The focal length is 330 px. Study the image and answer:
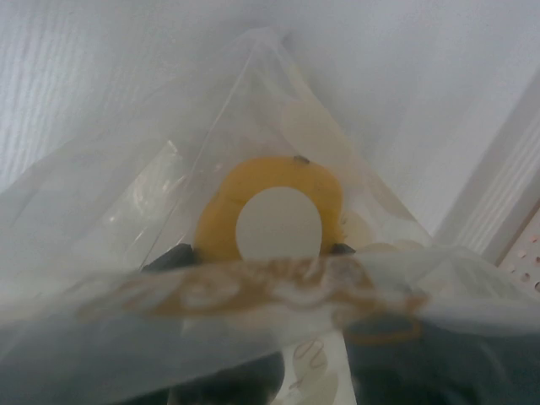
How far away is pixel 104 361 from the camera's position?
2.64 inches

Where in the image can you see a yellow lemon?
[219, 215]

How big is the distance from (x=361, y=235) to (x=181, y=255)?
11.4cm

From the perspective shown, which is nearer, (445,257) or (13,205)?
(13,205)

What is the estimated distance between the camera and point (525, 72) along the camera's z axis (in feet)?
0.603

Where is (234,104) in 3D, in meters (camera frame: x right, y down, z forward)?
(-0.018, -0.052, 0.169)

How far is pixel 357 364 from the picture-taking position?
10.6 cm

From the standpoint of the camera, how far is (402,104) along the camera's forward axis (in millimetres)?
181

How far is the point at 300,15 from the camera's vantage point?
16.1 centimetres

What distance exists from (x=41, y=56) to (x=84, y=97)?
0.024 meters

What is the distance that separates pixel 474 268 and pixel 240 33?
7.85 inches

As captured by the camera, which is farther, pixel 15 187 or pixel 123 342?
pixel 15 187

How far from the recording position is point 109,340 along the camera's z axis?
6.9cm

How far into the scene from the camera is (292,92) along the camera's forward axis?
171 millimetres

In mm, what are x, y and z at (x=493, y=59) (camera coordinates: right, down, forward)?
(123, -80, 179)

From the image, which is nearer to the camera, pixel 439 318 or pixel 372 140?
pixel 439 318

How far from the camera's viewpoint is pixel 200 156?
0.572ft

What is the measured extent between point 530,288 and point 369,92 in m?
0.143
